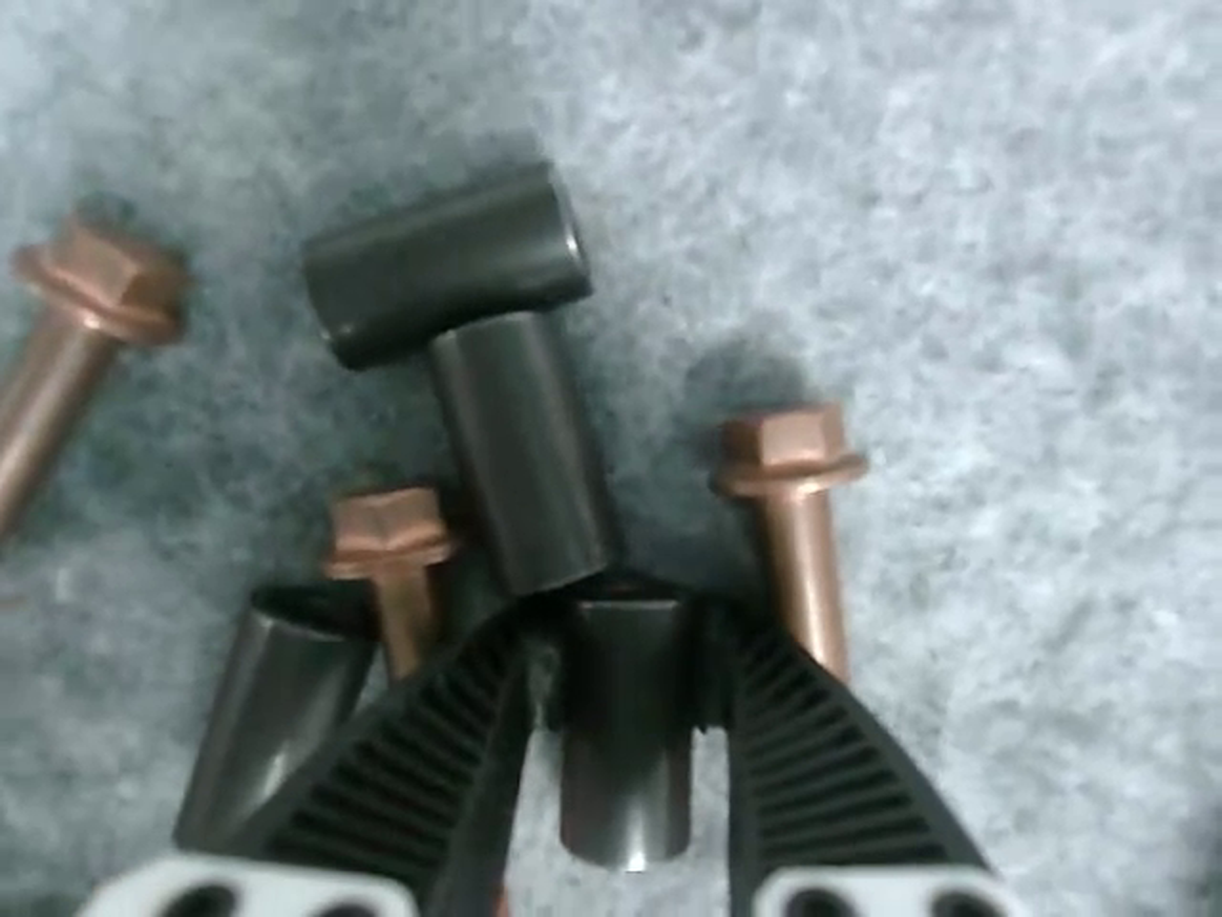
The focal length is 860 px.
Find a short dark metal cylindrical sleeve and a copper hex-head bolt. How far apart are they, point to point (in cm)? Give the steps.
Short dark metal cylindrical sleeve: pixel (485, 249), depth ≈ 10.4 cm
Copper hex-head bolt: pixel (787, 457), depth ≈ 10.6 cm
Offset across the image ≈ 4.5 cm
Depth offset = 10.6 − 10.4 = 0.2 cm
Total distance = √(offset across the image² + depth offset²) = √(4.5² + 0.2²) = 4.5 cm
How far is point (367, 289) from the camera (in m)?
0.105
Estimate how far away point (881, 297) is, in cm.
11.8
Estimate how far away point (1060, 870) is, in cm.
12.2
